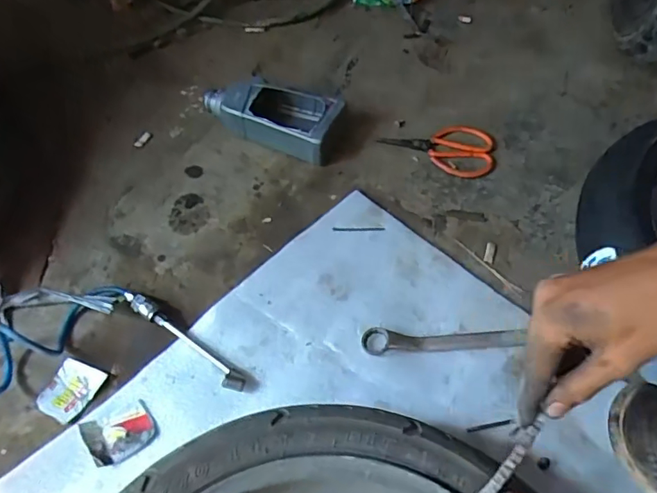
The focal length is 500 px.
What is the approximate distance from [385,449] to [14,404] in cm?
43.0

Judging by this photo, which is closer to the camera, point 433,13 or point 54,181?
point 54,181

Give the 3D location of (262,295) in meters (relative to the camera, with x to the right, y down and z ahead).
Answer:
(-0.084, 0.062, 0.640)

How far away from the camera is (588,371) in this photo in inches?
13.62

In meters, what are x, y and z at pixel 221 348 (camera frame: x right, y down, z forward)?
(-0.128, 0.122, 0.602)

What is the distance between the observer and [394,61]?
92.2cm

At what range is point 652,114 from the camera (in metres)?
0.835

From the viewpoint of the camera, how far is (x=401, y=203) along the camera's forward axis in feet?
2.432

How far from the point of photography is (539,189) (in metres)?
0.742

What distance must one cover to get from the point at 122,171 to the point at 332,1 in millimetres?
557

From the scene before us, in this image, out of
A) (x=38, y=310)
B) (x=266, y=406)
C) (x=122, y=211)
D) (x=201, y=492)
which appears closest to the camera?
(x=201, y=492)

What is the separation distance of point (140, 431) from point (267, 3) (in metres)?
0.826

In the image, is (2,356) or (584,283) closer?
(584,283)

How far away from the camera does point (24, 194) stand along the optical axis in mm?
710

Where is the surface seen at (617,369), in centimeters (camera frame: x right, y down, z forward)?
(19.4, 8.3, 33.8)

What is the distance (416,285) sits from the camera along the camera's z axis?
665 mm

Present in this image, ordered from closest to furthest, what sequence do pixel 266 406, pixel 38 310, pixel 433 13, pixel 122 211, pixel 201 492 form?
pixel 201 492
pixel 266 406
pixel 38 310
pixel 122 211
pixel 433 13

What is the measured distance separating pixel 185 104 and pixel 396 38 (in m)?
0.415

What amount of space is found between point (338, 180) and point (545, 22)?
54.6 cm

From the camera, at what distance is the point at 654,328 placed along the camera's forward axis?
324 millimetres

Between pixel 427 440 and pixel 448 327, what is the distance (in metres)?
0.212

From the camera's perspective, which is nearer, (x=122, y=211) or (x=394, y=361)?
(x=394, y=361)

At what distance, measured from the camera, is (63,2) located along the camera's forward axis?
40.23 inches
